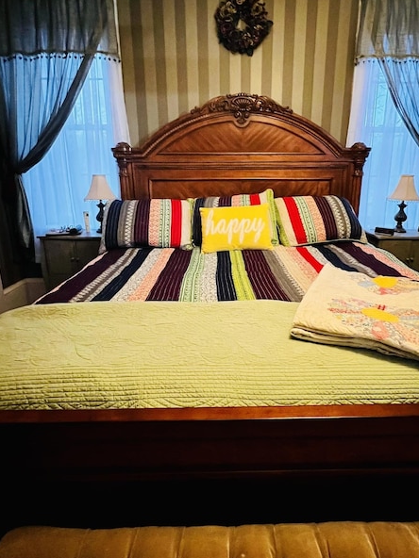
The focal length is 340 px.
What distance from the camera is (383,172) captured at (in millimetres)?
2704

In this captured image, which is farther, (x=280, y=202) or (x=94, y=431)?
(x=280, y=202)

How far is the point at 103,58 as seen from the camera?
2.48m

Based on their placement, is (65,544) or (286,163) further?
(286,163)

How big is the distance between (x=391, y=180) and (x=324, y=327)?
2321 mm

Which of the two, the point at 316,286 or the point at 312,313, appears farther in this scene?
the point at 316,286

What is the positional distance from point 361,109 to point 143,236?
196 cm

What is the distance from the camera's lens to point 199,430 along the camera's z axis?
2.84 ft

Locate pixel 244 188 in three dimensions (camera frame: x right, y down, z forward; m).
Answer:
(0.29, -0.73, 2.64)

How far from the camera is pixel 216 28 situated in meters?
2.40

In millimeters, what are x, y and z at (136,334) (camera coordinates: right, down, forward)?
(-225, 167, 1106)

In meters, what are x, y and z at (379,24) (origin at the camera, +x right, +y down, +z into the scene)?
(1.25, -1.87, 2.26)

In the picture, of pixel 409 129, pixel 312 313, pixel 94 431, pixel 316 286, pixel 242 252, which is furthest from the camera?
pixel 409 129

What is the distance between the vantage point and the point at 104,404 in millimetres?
927

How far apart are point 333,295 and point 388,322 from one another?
0.22 metres

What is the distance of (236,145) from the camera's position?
101 inches

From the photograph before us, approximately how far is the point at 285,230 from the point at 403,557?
1.76m

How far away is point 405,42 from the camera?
2285 millimetres

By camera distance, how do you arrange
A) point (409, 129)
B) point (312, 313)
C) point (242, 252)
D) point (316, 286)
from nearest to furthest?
point (312, 313) → point (316, 286) → point (242, 252) → point (409, 129)

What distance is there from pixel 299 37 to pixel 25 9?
200 centimetres

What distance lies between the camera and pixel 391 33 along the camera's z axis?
2.27 meters

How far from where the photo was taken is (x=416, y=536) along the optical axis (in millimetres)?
840

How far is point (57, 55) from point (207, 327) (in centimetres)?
248
